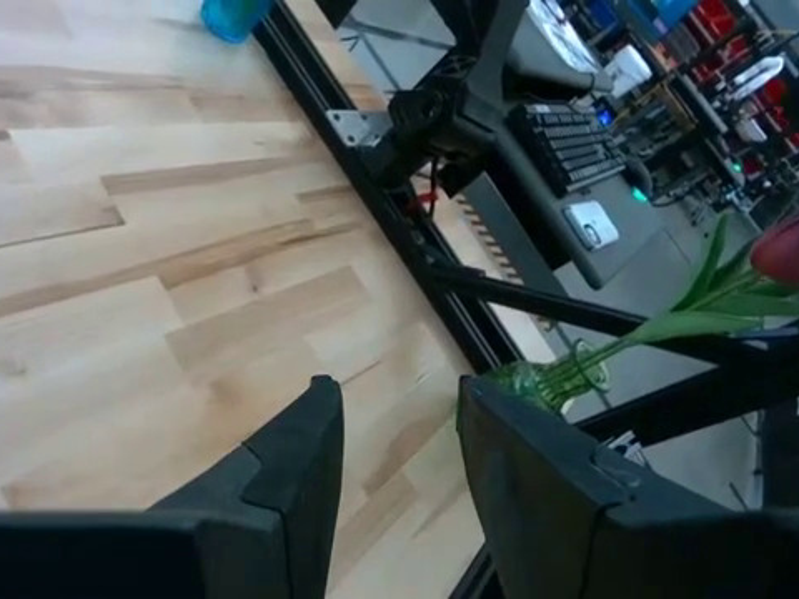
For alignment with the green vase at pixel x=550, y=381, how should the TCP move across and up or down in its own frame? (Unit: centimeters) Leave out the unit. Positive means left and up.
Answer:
-16.1, -17.3
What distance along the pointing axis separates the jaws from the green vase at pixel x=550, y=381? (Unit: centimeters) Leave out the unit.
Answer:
33.2
